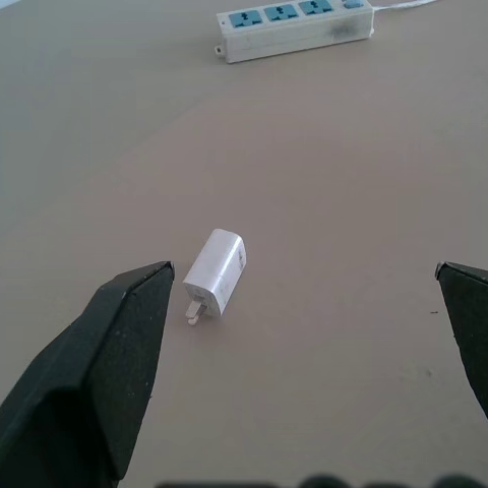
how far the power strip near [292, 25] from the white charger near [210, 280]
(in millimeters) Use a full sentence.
The distance separating the power strip near [292, 25] and the white charger near [210, 280] is roughly 343 millimeters.
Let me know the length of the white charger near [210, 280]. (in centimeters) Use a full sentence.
Based on the photo, the length of the white charger near [210, 280] is estimated at 6 centimeters.
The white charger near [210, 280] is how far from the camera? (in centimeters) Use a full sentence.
The distance between the lens and the white charger near [210, 280] is 23 centimeters.
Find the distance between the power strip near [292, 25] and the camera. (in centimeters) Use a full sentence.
The power strip near [292, 25] lies at roughly 44 centimeters from the camera.
